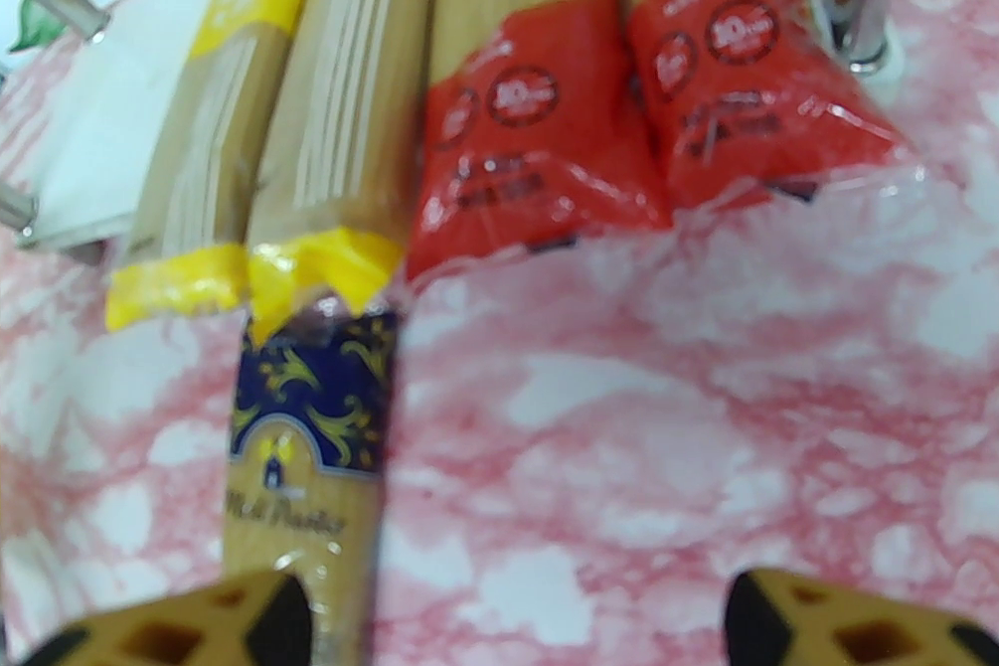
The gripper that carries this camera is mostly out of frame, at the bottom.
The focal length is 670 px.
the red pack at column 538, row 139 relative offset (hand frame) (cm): right 0.3, then up 3.9, then forward 12.0
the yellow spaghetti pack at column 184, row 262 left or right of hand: left
